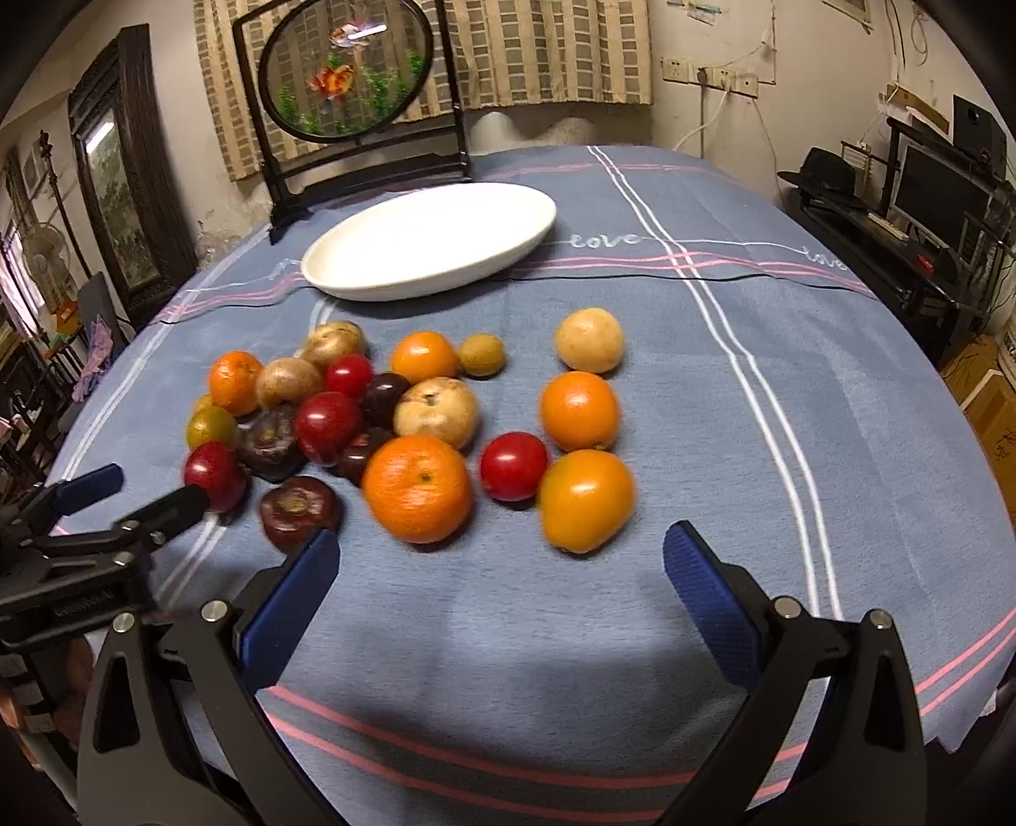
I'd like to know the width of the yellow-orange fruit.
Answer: That'd be about 40 millimeters.
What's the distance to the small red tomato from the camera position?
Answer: Close to 158 millimeters.
